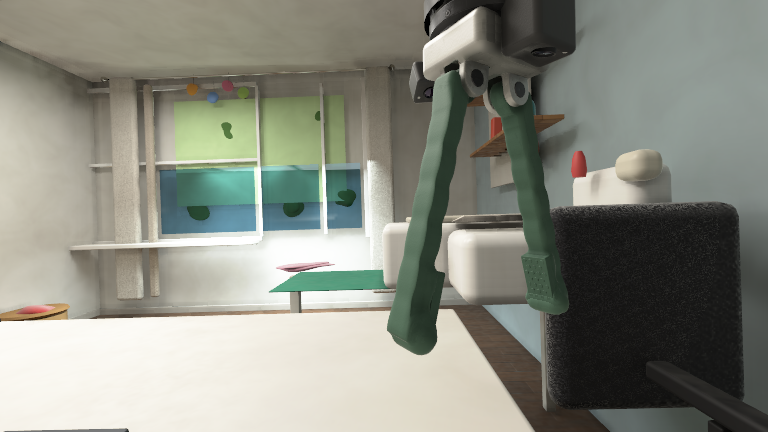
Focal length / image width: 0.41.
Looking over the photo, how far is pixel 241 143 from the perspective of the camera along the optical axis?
12.456 feet

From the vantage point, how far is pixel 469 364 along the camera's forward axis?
56.3cm

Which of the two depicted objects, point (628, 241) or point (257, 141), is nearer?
point (628, 241)

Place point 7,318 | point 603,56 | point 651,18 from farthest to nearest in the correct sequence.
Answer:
point 7,318 → point 603,56 → point 651,18

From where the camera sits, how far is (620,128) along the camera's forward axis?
1414 mm

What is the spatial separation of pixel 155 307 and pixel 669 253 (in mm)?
4592

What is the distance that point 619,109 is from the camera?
1.42m

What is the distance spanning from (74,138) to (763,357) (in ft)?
17.43

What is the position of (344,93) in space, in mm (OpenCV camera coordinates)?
(-452, -1402, 3810)

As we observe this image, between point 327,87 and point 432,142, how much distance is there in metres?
3.97

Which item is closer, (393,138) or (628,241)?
(628,241)

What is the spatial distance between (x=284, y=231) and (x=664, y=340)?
3541 millimetres

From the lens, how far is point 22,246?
3078 millimetres

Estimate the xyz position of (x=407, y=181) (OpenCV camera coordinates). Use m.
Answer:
(0.268, -0.394, 3.798)

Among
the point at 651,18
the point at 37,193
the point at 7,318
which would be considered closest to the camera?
the point at 651,18

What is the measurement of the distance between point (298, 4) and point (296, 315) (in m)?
2.59

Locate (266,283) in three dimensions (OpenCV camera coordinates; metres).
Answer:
(-1.354, 0.778, 3.833)

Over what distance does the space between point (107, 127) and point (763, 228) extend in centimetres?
527.3

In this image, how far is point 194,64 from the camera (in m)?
3.51

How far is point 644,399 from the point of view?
30.86 inches

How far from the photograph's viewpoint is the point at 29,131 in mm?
3171

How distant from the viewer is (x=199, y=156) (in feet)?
12.49

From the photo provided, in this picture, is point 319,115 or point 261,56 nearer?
point 261,56
